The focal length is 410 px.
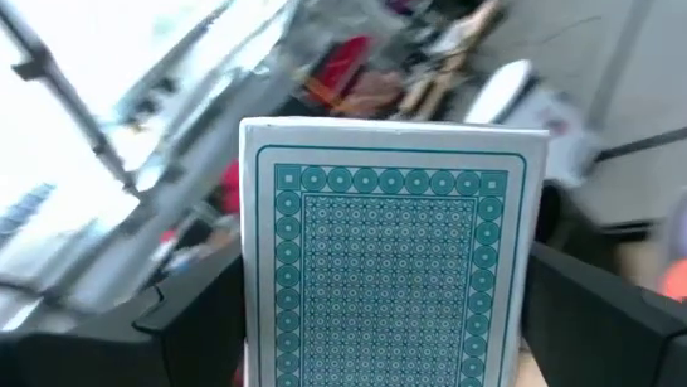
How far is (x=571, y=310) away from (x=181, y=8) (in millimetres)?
4147

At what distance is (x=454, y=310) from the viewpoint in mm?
94

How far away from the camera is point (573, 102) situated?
2.551m

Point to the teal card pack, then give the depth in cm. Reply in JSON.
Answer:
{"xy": [393, 262], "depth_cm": 9.1}

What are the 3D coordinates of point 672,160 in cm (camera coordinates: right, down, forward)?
(134.6, -13.5, 164.3)

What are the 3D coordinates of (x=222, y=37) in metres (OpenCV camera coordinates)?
(-1.247, -1.603, 4.096)

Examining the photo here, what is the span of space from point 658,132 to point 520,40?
8.654 ft

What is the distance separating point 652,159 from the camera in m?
1.735

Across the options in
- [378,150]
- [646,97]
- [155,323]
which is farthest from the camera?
[646,97]

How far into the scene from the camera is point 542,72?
125.72 inches

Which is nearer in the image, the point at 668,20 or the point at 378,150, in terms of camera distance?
the point at 378,150

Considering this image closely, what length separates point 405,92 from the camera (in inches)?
129.86

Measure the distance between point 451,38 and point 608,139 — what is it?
1.278 meters

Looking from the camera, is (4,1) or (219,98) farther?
(219,98)

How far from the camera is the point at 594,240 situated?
47.0cm

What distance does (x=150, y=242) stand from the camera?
4.430 meters

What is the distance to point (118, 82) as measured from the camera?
3441 mm

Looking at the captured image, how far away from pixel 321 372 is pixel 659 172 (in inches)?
80.66
